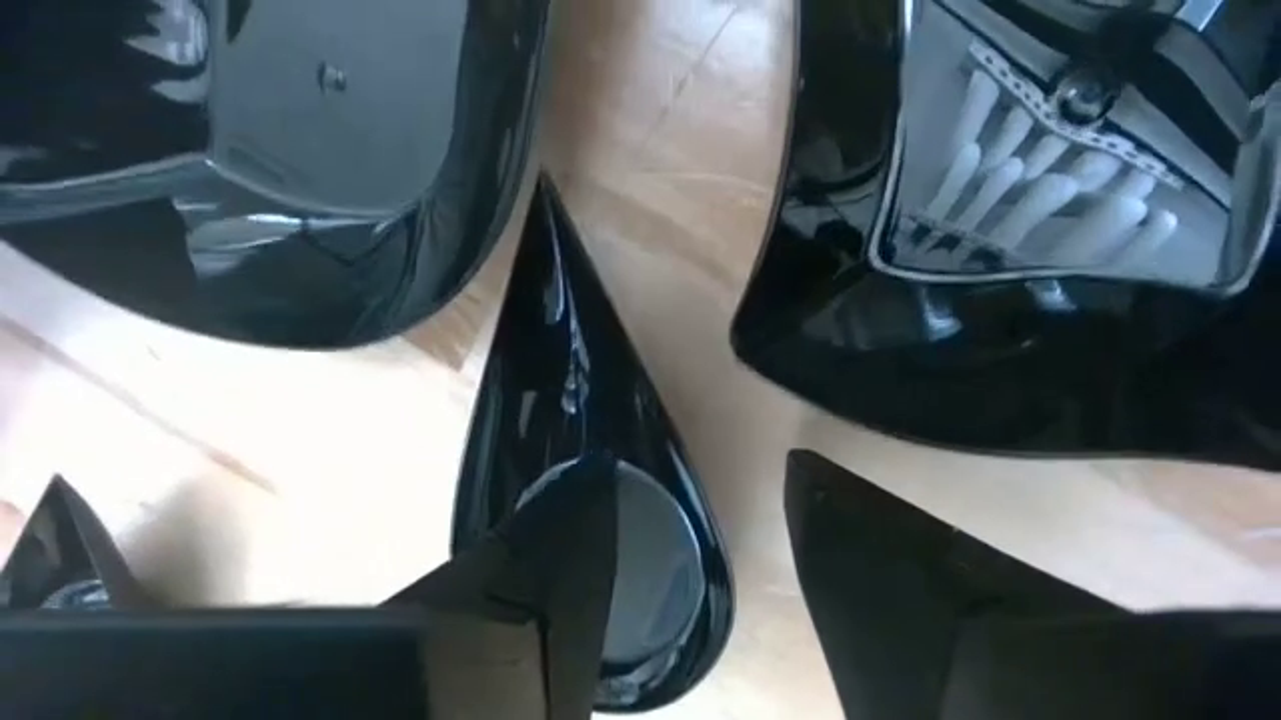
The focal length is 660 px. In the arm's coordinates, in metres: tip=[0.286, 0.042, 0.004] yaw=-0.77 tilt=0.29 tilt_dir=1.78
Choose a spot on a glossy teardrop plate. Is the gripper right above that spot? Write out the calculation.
Glossy teardrop plate: pixel (663, 551)
Spot straight below the gripper: (710, 457)
Error right in the picture: about -0.007 m
Error up in the picture: about -0.015 m
Picture right, in the arm's axes = (cos(yaw), sin(yaw)) = (cos(-0.77), sin(-0.77)) = (0.718, -0.696)
Picture up, in the arm's axes = (-sin(yaw), cos(yaw)) = (0.696, 0.718)
Move = error right * picture right + error up * picture up = -0.007 * (0.718, -0.696) + (-0.015) * (0.696, 0.718) = (-0.015, -0.006) m
New position = tip + move = (0.286, 0.042) + (-0.015, -0.006) = (0.271, 0.036) m
Length of the move = sqrt((-0.015)^2 + (-0.006)^2) = 0.016 m
Lined up (within 0.02 m)? 0.016 < 0.02, so yes
